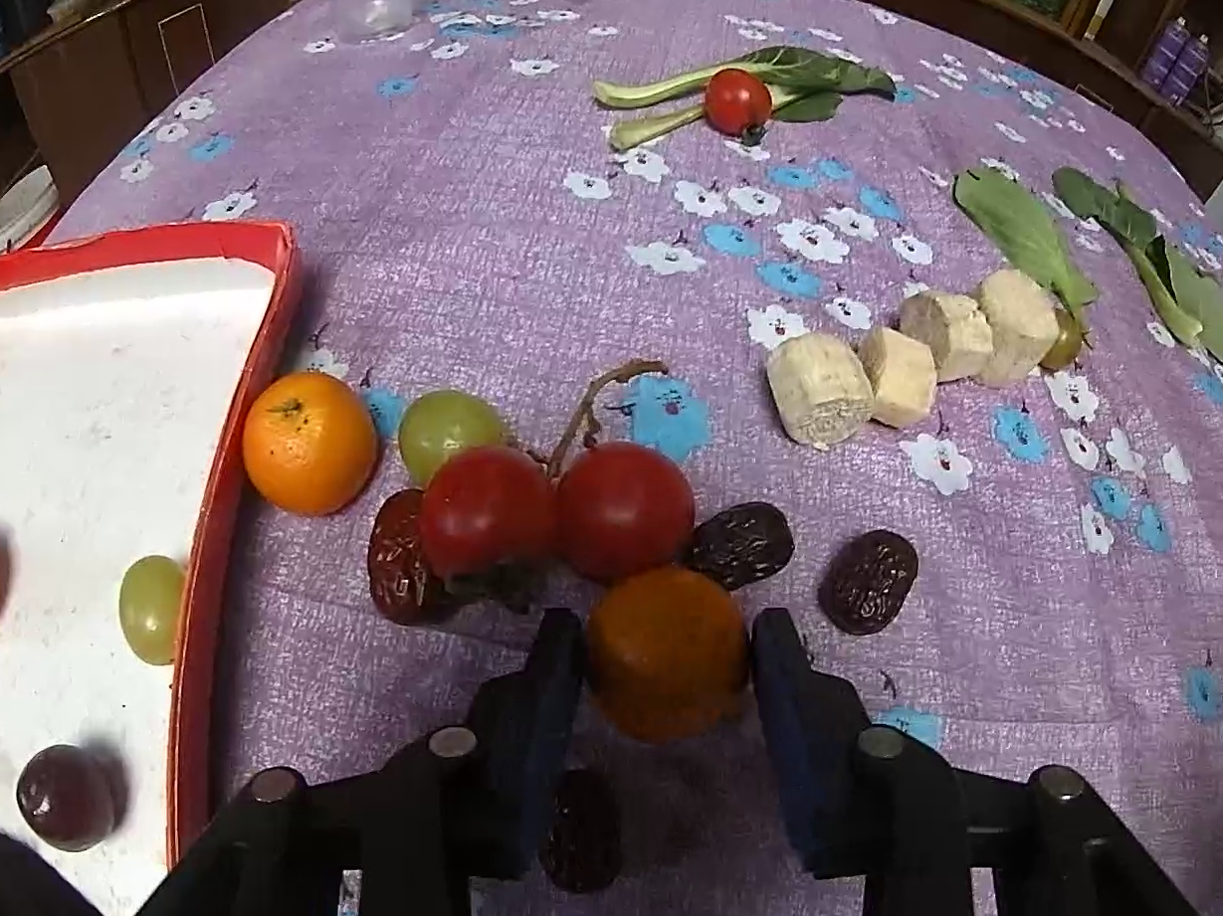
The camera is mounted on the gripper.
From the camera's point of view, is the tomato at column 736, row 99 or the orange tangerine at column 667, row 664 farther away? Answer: The tomato
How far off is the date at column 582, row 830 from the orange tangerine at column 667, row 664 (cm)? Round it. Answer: 4 centimetres
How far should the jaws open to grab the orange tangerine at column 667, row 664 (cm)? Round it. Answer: 3 centimetres
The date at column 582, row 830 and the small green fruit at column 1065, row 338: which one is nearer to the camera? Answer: The date
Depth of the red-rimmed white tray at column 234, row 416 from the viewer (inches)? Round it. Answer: 5 inches
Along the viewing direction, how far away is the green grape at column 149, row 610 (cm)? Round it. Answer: 10 centimetres
